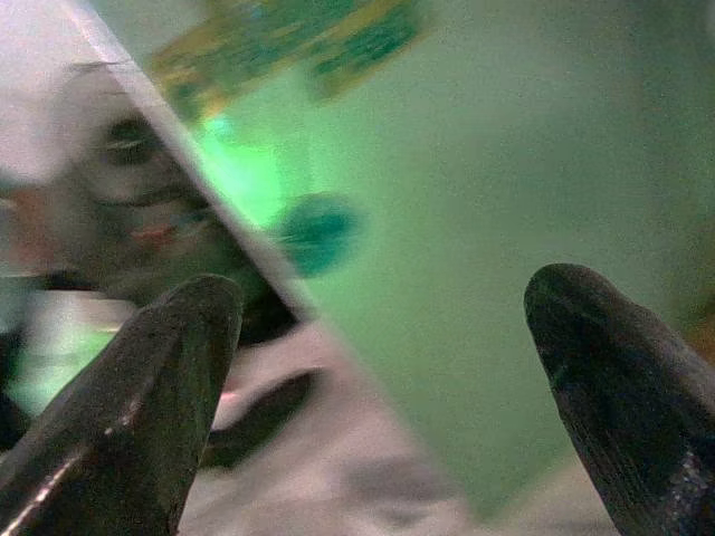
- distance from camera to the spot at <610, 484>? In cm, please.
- 7.3 cm
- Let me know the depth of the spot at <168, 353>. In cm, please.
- 6.7 cm
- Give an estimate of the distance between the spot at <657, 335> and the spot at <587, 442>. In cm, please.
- 2.3 cm
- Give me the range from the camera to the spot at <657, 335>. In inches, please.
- 2.7 in
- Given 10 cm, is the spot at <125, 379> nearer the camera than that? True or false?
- true
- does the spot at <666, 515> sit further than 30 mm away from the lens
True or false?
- true
